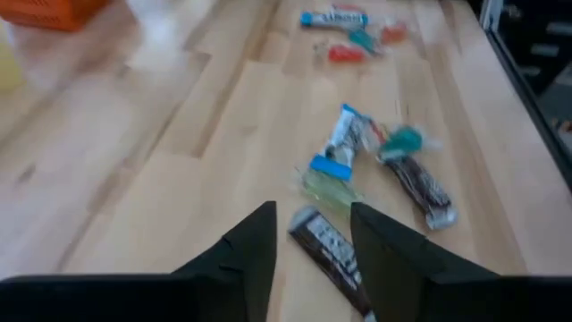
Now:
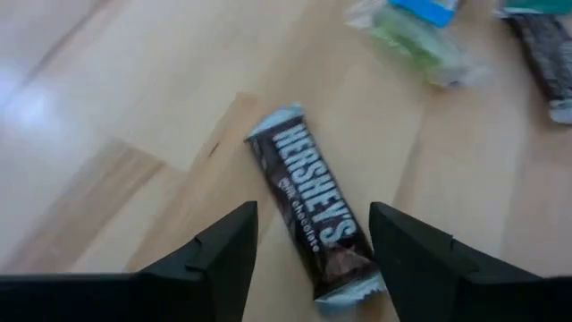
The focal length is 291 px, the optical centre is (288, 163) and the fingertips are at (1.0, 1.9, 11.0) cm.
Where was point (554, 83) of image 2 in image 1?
[423, 203]
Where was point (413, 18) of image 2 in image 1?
[328, 177]
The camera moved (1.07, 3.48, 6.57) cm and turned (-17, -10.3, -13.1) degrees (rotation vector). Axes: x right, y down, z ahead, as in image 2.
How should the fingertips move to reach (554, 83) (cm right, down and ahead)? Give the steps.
Same point in image 1: (423, 203)
Lens distortion: small
Without the rotation = (423, 203) rotated by (17, 10.3, 13.1) degrees = (486, 155)
Disparity in y = 155 − 83 = 72 px
Pixels from centre = 155 − 163 = -8 px
Depth = (focal length × move down − pixels from centre × move ahead) ÷ disparity = (291 × 3.48 − (-8) × 6.57) ÷ 72 = (1012.68 − (-52.56)) ÷ 72 = 1065.24 ÷ 72 = 14.8 cm
Right of the camera ≈ 13.7 cm
Down from the camera ≈ -4.1 cm
Offset = (right, down, depth) − fingertips = (13.7, -4.1, 14.8) − (1.0, 1.9, 11.0) = (12.7, -6.0, 3.8) cm
Between the fingers? no
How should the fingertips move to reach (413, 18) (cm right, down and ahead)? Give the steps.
Same point in image 1: (328, 177)
Lens distortion: small
Without the rotation = (328, 177) rotated by (17, 10.3, 13.1) degrees = (391, 104)
Disparity in y = 104 − 18 = 86 px
Pixels from centre = 104 − 163 = -59 px
Depth = (focal length × move down − pixels from centre × move ahead) ÷ disparity = (291 × 3.48 − (-59) × 6.57) ÷ 86 = (1012.68 − (-387.63)) ÷ 86 = 1400.31 ÷ 86 = 16.3 cm
Right of the camera ≈ 7.1 cm
Down from the camera ≈ -8.3 cm
Offset = (right, down, depth) − fingertips = (7.1, -8.3, 16.3) − (1.0, 1.9, 11.0) = (6.1, -10.2, 5.3) cm
Between the fingers? no
